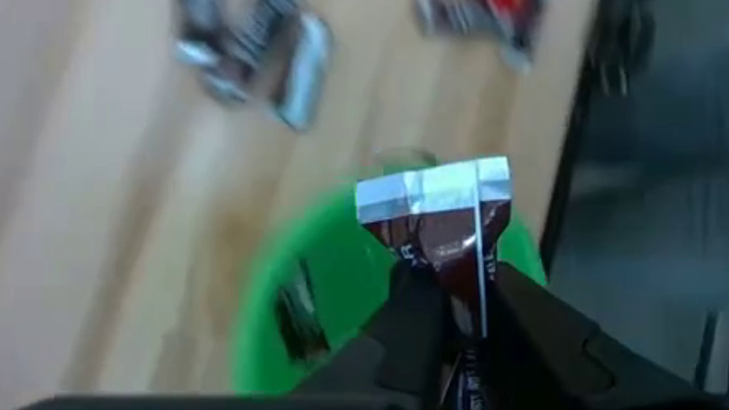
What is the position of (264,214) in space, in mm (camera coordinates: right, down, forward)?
(-64, 6, 356)

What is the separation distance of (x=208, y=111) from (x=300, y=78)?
2.40 inches

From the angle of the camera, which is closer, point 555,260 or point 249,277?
point 249,277

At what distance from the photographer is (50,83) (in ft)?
0.995

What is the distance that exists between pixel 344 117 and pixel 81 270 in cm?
18.5

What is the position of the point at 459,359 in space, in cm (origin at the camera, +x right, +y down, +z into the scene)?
(1.7, 2.8, 9.5)

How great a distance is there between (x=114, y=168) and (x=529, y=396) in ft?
0.982

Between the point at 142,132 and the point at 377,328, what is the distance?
28.7cm

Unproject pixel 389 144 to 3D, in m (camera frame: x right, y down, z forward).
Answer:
(0.019, -0.045, 0.390)

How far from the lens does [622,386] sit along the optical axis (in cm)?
5.7

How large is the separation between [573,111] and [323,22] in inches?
9.61

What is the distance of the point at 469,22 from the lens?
15.97 inches

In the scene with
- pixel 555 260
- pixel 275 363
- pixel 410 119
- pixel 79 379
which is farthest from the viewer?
pixel 555 260

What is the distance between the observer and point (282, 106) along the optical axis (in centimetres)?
35.2

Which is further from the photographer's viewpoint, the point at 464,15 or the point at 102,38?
the point at 464,15

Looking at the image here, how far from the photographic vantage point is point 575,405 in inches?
2.30

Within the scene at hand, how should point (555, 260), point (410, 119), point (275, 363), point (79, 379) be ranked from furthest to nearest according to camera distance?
1. point (555, 260)
2. point (410, 119)
3. point (79, 379)
4. point (275, 363)

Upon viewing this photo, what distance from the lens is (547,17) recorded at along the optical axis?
0.446 meters

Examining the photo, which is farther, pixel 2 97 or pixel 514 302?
pixel 2 97

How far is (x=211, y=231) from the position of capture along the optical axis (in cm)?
34.3

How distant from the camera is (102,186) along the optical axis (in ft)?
1.039

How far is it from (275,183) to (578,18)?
1.026ft

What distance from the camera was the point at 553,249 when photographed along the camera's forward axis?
0.462 metres
